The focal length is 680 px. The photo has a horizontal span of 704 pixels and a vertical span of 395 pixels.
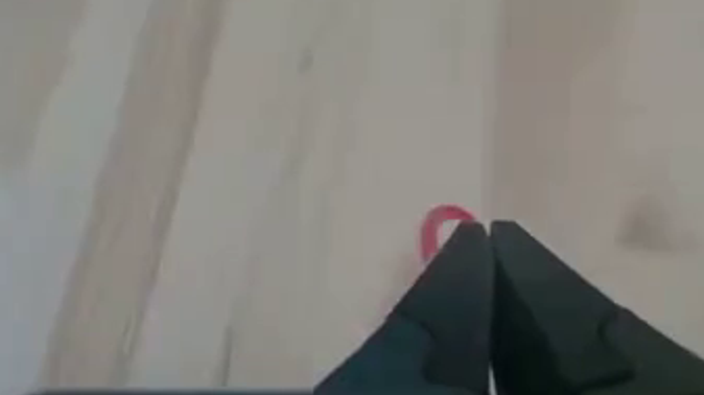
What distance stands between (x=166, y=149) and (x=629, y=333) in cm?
16.3

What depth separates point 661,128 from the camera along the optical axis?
213 mm

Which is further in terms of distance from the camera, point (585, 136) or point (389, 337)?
point (585, 136)

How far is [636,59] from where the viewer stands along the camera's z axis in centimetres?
21.9

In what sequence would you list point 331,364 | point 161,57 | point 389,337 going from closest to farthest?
point 389,337 → point 331,364 → point 161,57

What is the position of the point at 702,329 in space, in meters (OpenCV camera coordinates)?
(0.104, 0.039, 0.195)

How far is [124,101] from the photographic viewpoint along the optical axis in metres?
0.211

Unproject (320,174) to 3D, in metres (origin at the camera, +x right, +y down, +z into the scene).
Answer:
(-0.009, -0.007, 0.206)

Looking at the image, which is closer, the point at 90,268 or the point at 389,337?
the point at 389,337

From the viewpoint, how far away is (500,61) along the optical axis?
0.713ft

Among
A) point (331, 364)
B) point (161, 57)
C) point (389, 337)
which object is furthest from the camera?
point (161, 57)

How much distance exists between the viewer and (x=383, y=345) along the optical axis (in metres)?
0.069

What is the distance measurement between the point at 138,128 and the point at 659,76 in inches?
6.60

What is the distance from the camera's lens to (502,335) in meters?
0.083

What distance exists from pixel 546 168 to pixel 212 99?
106 mm

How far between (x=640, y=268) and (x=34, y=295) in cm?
17.4

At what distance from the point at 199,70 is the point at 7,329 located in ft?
0.295

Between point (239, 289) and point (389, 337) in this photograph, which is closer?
point (389, 337)

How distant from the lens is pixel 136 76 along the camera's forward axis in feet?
0.699

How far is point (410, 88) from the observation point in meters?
0.214

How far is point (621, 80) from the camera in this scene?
0.217 metres

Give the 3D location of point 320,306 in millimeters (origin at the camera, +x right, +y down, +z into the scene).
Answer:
(-8, 30, 195)

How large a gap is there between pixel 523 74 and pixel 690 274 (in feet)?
0.266
